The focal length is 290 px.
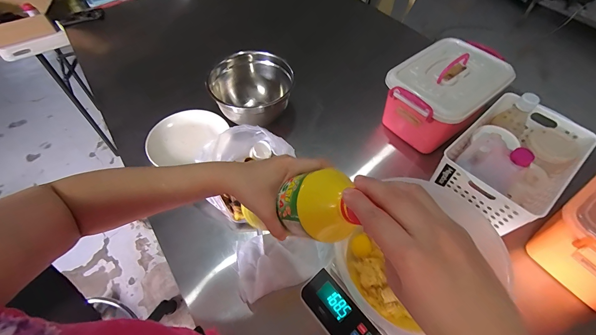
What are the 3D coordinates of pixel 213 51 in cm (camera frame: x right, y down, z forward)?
(-47.2, -64.3, 156.9)

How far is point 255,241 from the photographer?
545 mm

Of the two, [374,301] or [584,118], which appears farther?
[584,118]

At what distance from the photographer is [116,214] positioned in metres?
0.322

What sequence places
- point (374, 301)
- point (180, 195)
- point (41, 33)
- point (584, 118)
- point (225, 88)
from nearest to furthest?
point (180, 195) < point (374, 301) < point (225, 88) < point (41, 33) < point (584, 118)

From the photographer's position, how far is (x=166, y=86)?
1.763 metres

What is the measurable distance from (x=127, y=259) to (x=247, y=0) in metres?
1.372

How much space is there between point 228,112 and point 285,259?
370 mm

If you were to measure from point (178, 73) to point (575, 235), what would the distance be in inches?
70.42

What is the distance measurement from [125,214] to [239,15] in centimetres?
141.5

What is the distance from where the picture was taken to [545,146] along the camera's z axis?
577 millimetres

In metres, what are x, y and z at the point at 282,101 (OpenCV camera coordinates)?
(-0.037, -0.152, 0.657)

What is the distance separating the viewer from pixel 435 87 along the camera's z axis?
24.50 inches

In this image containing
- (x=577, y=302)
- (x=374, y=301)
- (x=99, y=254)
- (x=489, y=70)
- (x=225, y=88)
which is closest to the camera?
(x=374, y=301)

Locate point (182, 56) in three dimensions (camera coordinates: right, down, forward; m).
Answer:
(-0.642, -0.611, 1.560)

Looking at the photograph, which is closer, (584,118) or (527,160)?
(527,160)

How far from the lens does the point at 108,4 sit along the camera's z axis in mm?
1123

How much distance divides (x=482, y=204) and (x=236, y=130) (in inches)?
19.70

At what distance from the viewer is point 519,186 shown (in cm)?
56.1

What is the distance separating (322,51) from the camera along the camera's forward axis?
180.5 cm

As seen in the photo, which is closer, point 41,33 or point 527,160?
point 527,160

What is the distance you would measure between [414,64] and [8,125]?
7.376ft

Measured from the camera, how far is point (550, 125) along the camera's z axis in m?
0.608
